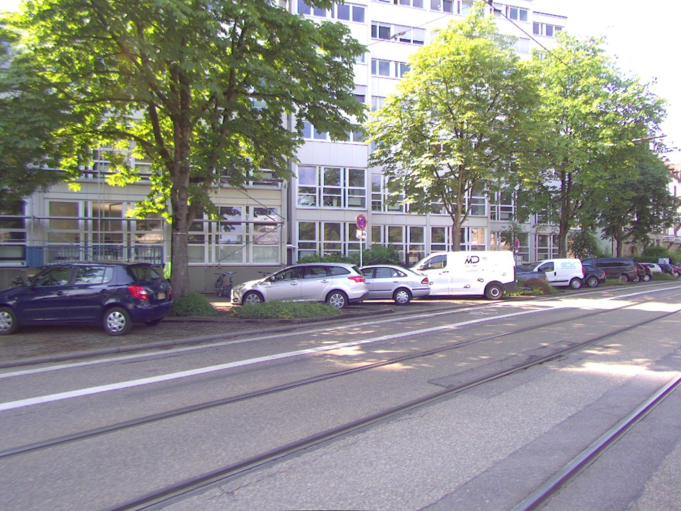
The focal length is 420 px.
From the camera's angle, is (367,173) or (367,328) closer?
(367,328)

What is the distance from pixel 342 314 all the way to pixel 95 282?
580 centimetres

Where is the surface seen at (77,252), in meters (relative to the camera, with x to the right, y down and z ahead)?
(-11.21, -0.13, 17.64)

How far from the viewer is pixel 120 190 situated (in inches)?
766

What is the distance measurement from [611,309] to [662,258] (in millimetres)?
47749

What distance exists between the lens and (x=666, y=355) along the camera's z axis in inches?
260

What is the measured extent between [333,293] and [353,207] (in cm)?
1724

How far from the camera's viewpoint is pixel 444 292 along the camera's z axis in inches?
737

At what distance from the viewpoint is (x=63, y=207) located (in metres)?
18.9

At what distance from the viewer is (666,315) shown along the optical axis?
36.7ft

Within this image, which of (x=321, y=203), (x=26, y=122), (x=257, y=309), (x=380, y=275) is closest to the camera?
(x=26, y=122)

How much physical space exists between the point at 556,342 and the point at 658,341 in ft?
6.15

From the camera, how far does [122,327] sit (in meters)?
8.74

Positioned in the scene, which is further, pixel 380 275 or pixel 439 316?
pixel 380 275

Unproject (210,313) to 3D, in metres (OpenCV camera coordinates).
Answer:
(-3.34, 1.44, 10.71)

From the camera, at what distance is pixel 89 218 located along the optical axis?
74.1ft

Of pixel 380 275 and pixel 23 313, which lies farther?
pixel 380 275

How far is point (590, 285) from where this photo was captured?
2413 cm

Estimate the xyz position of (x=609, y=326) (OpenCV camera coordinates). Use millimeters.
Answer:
(5955, 1502, 9388)

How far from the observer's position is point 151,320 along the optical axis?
8.80 m

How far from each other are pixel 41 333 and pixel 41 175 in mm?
5156

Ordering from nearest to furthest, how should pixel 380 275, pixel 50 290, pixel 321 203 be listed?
pixel 50 290, pixel 380 275, pixel 321 203

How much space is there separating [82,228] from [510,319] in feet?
69.4
